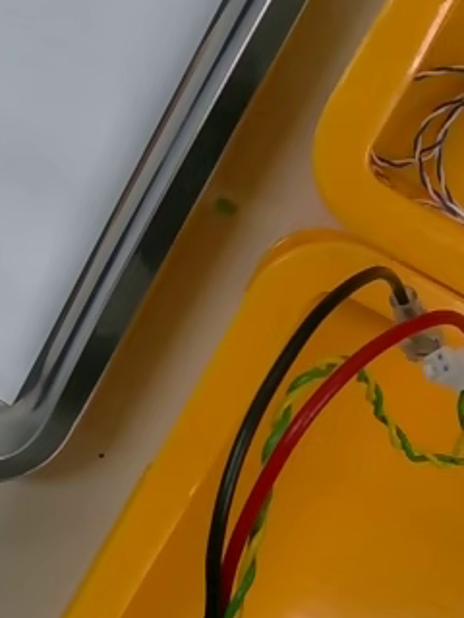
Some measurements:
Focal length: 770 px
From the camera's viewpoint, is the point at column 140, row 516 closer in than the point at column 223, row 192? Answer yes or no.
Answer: Yes
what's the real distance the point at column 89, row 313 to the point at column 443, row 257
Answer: Estimated: 12.2 cm.
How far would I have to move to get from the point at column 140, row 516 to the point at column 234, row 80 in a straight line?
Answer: It comes to 13.9 cm.
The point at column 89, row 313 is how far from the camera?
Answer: The camera is 26.7 cm from the point at column 89, row 313.
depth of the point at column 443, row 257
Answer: Roughly 21.2 cm from the viewpoint.
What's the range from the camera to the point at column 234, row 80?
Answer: The camera is 23.8 cm from the point at column 234, row 80.
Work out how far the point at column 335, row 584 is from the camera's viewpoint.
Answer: Roughly 31.3 cm.
